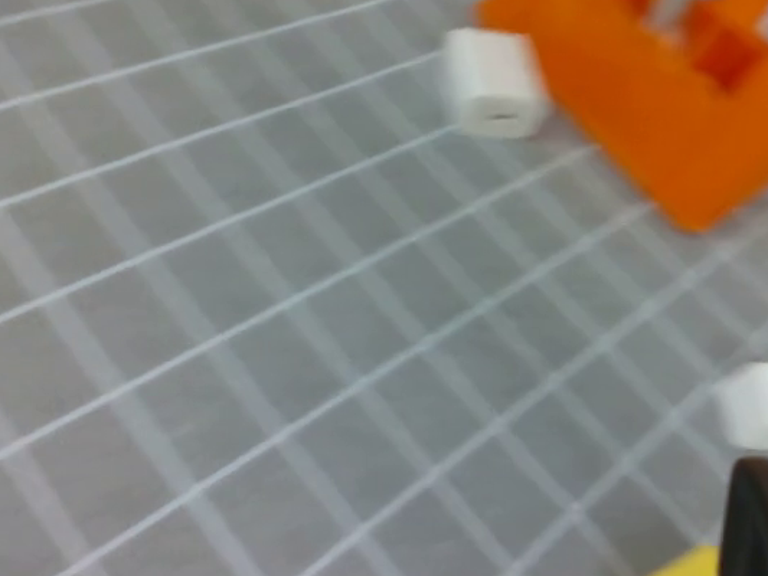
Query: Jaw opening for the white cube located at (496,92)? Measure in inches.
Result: 2.1
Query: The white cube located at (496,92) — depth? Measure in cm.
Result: 46.5
